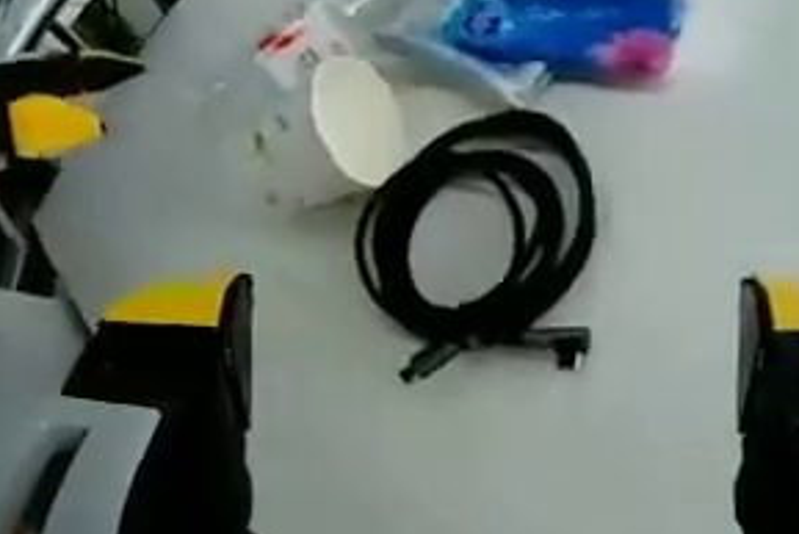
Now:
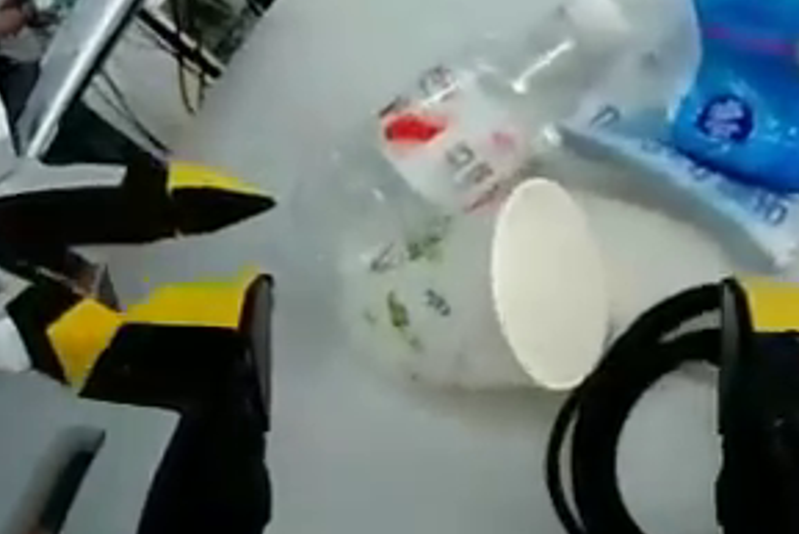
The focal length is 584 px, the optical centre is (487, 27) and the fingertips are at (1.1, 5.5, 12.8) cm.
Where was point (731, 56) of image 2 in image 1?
out of view
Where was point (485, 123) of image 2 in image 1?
[326, 34]
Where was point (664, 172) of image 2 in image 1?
[441, 53]
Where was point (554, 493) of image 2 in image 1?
[359, 262]
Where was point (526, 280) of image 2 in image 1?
[342, 116]
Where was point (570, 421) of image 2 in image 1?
[373, 213]
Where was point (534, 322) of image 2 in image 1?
[345, 136]
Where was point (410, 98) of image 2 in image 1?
[279, 27]
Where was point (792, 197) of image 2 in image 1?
[522, 64]
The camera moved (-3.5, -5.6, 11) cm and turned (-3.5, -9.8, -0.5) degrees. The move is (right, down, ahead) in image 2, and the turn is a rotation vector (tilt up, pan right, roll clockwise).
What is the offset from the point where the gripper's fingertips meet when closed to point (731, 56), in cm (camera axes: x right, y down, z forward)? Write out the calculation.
Match in image 1: out of view, so can't triangulate
Depth: about 20.1 cm
Right of the camera: about 8.9 cm
Down from the camera: about 1.1 cm
From the fingertips = (right, down, depth) - fingertips = (8.9, 1.1, 20.1) - (1.1, 5.5, 12.8) = (7.8, -4.4, 7.3) cm
Is that point where the fingertips would close? no
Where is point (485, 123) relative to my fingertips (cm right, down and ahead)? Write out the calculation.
Match in image 1: (326, 34)
Lens distortion: small
Corrected for the turn = (326, 34) rotated by (3.5, 9.8, 0.5) degrees = (430, -2)
Shift in y = -2 - 123 = -125 px
Pixels from centre = -2 - 27 = -29 px
Depth = (focal length * move down - pixels from centre * move ahead) / shift = (584 * (-5.6) - (-29) * 11) / (-125) = (-3270.4 - (-319)) / (-125) = -2951.4 / (-125) = 23.6 cm
Right of the camera = (x - centre x) * depth / focal length = (485 - 487) * 23.6 / 584 = -0.1 cm
Down from the camera = (y - centre y) * depth / focal length = (123 - 27) * 23.6 / 584 = 3.9 cm
From the fingertips = (right, down, depth) - fingertips = (-0.1, 3.9, 23.6) - (1.1, 5.5, 12.8) = (-1.2, -1.6, 10.8) cm
Is that point where the fingertips would close? no
